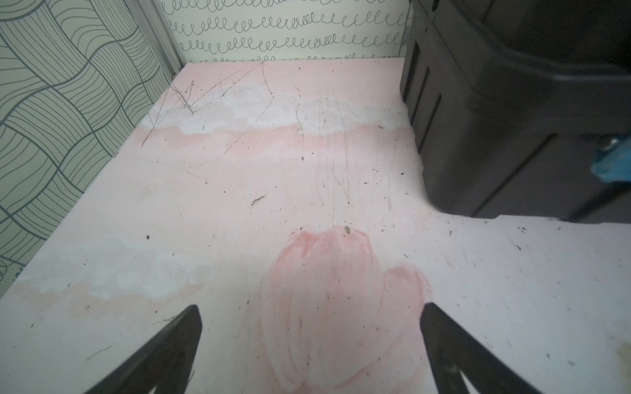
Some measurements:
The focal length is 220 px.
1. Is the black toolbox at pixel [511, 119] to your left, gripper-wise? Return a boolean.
false
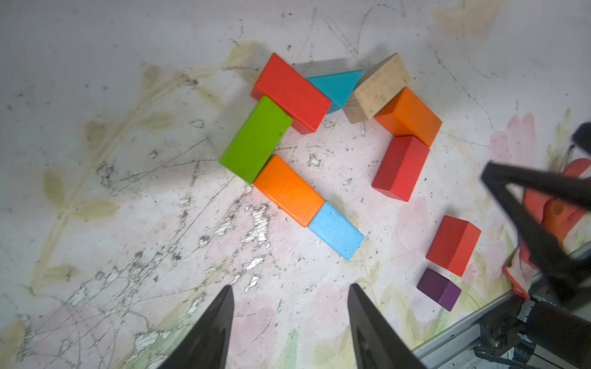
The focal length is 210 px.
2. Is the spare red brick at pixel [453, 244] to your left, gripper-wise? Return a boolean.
false
